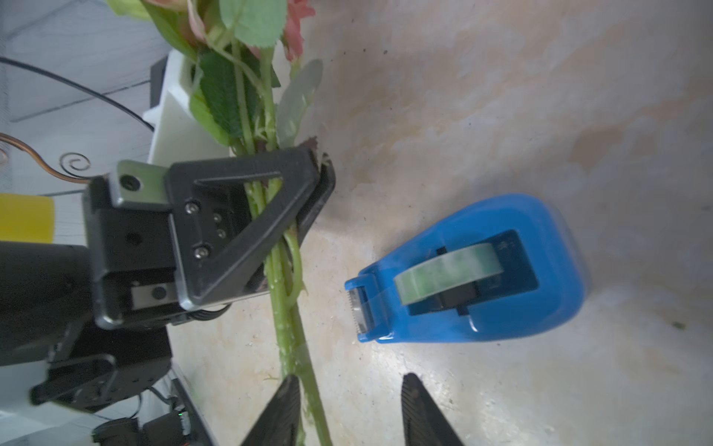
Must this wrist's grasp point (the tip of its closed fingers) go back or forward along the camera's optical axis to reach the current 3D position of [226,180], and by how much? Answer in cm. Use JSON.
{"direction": "forward", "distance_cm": 1.9}

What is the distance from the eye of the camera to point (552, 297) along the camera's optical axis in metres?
0.090

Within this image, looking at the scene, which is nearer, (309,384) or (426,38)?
(309,384)

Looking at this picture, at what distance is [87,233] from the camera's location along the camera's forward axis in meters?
0.104

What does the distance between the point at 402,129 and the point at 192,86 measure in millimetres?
129

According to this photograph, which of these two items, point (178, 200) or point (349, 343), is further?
point (349, 343)

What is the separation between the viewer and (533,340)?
132mm

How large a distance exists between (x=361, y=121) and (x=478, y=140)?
0.096m

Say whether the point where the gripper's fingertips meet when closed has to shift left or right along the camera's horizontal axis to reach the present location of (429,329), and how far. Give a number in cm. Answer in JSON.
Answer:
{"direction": "right", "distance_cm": 3.9}

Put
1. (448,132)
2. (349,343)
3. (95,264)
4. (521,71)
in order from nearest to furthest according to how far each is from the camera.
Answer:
(95,264), (521,71), (448,132), (349,343)

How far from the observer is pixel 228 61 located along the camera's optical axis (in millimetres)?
114

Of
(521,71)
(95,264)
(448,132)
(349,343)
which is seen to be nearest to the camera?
(95,264)

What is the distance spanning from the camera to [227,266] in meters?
0.107

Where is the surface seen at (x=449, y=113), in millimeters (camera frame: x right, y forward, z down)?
(62, 159, -70)

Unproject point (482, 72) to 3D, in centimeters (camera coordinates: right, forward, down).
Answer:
(7.7, 14.6, -8.7)

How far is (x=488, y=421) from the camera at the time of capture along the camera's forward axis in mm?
146

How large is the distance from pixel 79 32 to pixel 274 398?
737 mm

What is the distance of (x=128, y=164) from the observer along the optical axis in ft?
0.360

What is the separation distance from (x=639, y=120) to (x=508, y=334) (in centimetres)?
10.3

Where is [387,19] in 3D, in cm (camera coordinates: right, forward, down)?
(2.7, 19.0, -15.0)

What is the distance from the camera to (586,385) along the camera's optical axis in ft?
0.388

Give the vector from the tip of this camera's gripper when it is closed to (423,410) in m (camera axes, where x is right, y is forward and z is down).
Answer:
(0.020, -0.023, -0.002)

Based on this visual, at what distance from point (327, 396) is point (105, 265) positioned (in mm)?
203

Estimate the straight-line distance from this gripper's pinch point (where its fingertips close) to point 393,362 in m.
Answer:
0.106

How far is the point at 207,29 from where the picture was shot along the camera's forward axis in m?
0.107

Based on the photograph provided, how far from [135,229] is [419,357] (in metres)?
0.176
